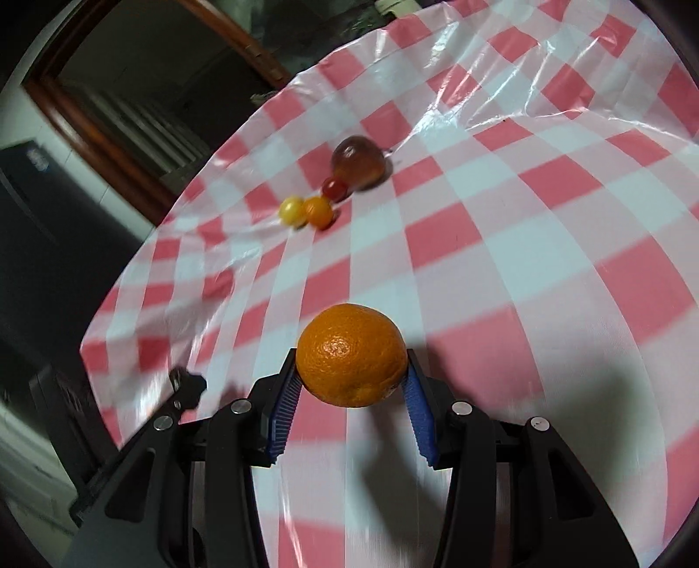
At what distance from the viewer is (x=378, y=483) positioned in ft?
0.39

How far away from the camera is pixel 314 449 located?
0.507 feet

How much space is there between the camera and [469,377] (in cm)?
12.7

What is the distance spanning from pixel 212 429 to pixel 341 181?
316 mm

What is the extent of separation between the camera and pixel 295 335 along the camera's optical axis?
9.39 inches

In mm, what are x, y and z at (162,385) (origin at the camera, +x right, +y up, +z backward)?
(-291, -148, -322)

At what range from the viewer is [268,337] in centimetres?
26.4

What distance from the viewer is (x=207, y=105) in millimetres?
2445

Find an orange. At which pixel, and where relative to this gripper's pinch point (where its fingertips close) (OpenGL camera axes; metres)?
[351, 356], offset (-0.001, 0.011, 0.030)

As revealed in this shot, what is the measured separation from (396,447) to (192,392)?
0.16 metres

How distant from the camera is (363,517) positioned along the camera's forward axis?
108 millimetres

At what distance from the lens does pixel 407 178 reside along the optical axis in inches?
11.14

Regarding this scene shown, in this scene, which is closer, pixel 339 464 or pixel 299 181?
pixel 339 464

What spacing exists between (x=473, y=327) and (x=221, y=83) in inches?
145.40

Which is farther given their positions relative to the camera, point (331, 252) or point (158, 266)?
point (158, 266)

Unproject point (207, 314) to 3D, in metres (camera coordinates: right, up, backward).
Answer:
(-0.232, -0.040, -0.389)

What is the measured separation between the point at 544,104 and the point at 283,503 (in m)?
0.45

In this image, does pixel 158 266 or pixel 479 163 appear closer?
pixel 479 163
